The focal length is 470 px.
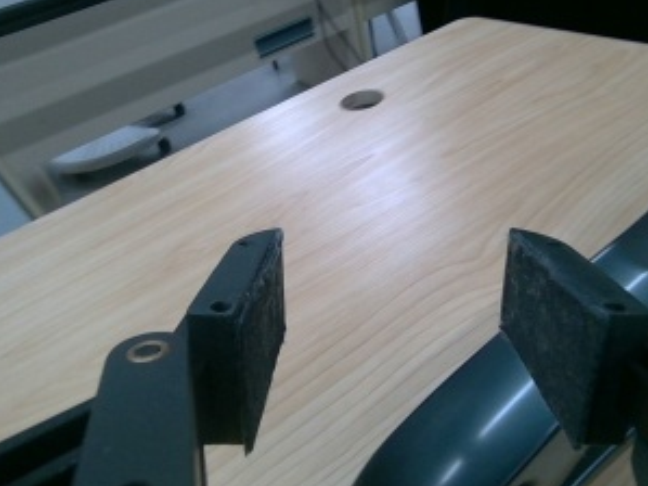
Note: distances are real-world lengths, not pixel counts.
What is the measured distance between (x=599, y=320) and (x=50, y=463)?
0.079 meters

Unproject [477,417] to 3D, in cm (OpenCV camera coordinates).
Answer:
(4.9, 5.5, 14.6)

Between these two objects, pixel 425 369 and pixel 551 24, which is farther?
pixel 551 24

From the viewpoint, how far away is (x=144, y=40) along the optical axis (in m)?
1.340

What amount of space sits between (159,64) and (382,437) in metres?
1.415

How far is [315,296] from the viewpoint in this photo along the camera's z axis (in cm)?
31.1

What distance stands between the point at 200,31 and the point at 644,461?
1554 mm

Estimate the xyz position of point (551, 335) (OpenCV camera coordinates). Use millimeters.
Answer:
(41, 17, 83)

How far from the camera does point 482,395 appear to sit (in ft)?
0.491

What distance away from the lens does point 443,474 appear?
0.464 feet

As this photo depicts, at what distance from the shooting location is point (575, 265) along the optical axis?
0.083 meters

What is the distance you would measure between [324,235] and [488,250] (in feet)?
0.395

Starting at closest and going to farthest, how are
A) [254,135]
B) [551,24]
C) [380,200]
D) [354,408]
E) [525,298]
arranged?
[525,298] → [354,408] → [380,200] → [254,135] → [551,24]

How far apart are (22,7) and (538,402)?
3.638ft

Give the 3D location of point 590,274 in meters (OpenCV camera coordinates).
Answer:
(0.046, 0.005, 0.079)

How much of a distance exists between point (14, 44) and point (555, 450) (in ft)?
4.694

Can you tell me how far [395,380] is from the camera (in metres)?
0.251

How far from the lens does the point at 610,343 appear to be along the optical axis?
0.223 feet

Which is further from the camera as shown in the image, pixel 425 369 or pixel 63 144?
pixel 63 144

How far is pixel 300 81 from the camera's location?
2.140 metres

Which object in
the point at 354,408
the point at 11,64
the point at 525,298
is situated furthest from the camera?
the point at 11,64

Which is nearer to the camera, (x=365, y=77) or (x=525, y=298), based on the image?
(x=525, y=298)

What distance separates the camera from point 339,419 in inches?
9.53
